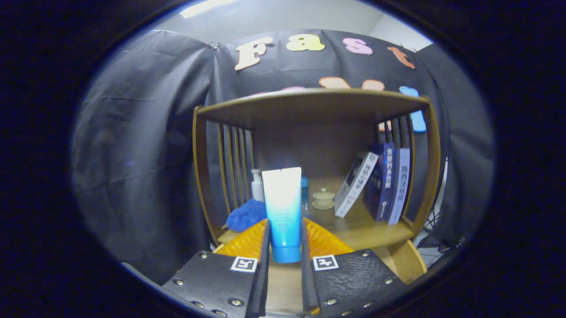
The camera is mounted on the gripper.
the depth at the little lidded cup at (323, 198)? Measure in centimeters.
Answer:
Depth: 47.9 cm.
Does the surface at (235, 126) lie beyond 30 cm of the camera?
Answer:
yes
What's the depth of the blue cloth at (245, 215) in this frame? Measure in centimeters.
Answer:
The camera is 36.6 cm from the blue cloth at (245, 215).
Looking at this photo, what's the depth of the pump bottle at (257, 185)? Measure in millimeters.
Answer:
That's 510 mm.
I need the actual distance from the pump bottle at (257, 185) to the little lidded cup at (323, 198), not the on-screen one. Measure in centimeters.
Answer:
Roughly 24.2 cm.
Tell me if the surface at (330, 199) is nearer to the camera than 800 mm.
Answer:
yes
